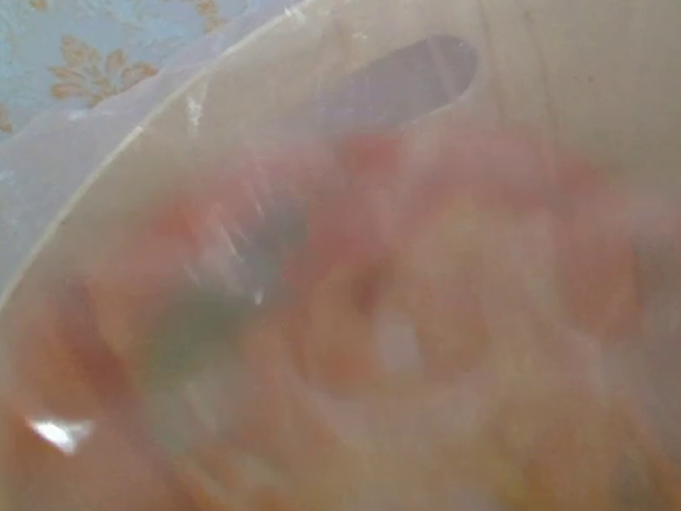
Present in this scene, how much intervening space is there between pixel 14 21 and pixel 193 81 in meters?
0.184

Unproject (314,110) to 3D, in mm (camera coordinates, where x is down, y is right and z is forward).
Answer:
(-43, -8, 197)

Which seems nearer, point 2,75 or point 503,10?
point 503,10

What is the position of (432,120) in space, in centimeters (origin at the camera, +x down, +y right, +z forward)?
(-4.5, 3.1, 21.6)

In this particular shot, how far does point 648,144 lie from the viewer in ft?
0.700

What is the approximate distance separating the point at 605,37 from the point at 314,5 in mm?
87

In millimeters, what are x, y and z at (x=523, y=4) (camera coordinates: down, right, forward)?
(-73, 53, 184)

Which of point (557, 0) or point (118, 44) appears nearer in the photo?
point (557, 0)

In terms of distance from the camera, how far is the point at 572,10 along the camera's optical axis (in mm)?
183

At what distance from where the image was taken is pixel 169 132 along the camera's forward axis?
0.572ft

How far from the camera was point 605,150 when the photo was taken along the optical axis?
8.67 inches

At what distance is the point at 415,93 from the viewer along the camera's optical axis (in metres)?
0.208

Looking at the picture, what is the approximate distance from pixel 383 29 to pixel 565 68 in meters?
0.060

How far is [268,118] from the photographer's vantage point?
190 millimetres

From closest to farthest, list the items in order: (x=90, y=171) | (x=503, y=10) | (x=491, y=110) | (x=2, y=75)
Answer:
(x=90, y=171)
(x=503, y=10)
(x=491, y=110)
(x=2, y=75)

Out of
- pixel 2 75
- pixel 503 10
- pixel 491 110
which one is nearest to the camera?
pixel 503 10

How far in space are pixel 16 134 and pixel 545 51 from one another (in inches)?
11.72

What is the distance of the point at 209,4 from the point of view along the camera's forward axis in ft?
0.955

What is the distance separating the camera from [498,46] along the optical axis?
19.6cm

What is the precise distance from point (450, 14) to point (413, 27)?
1.1 centimetres

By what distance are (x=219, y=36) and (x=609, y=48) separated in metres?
0.183

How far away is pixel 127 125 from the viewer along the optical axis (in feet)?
0.559

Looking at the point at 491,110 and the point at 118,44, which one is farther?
the point at 118,44
